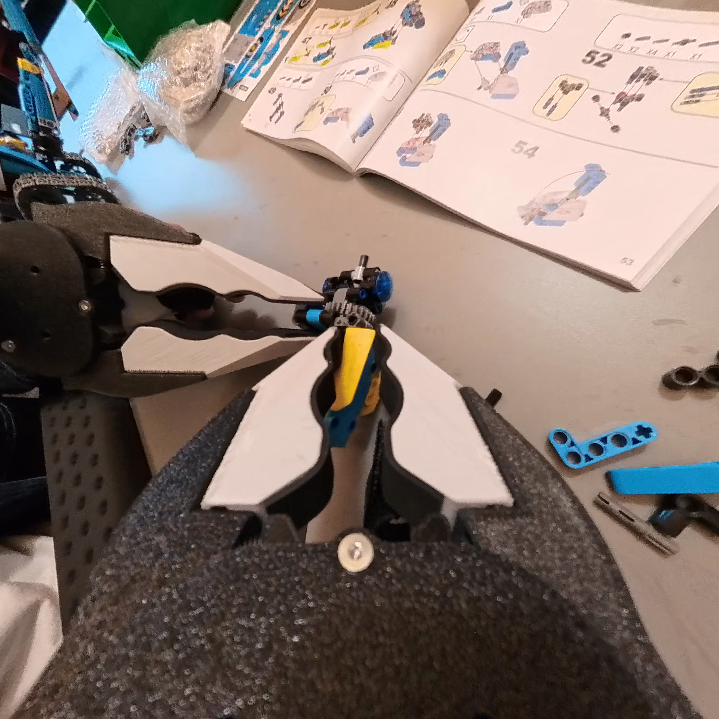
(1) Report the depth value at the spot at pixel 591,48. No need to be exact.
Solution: approximately 15cm
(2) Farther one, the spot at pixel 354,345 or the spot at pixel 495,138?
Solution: the spot at pixel 495,138
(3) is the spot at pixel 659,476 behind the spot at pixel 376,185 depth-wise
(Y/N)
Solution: N
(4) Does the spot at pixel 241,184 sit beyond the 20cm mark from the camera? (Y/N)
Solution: Y
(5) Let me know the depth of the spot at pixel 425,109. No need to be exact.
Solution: approximately 18cm
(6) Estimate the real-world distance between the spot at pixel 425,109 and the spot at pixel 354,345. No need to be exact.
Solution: approximately 16cm
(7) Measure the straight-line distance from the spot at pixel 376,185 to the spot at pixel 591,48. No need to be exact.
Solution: approximately 13cm
